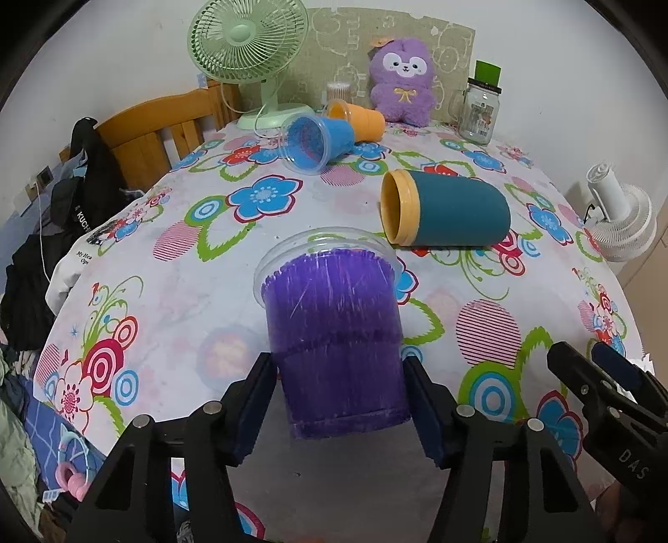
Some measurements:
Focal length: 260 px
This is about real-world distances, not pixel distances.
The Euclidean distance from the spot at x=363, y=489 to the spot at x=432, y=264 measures 17.0 cm.
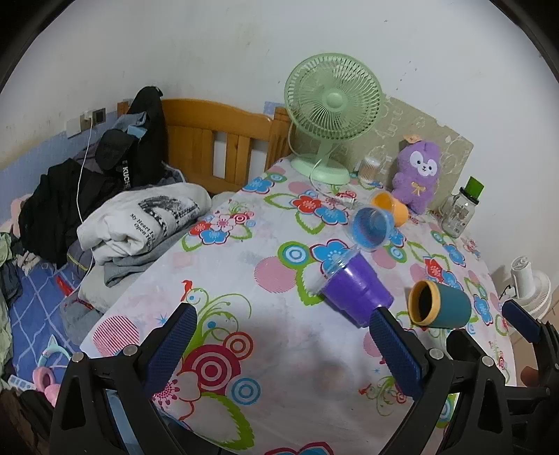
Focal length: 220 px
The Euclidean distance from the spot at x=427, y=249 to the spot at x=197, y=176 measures 86.7 cm.
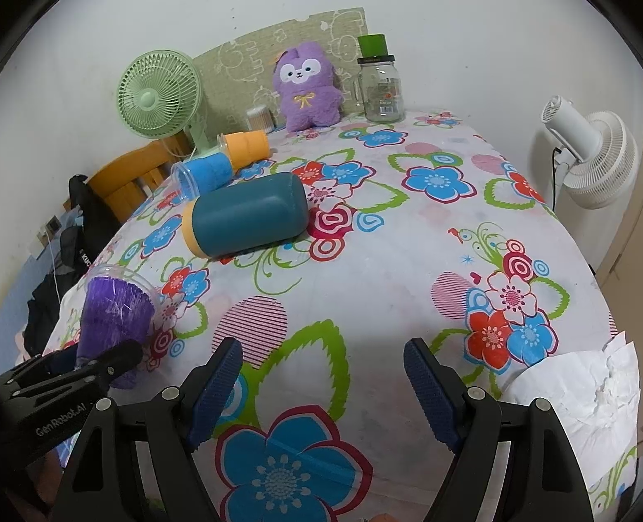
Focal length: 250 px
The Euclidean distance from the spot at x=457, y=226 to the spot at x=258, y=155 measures 33.6 cm.
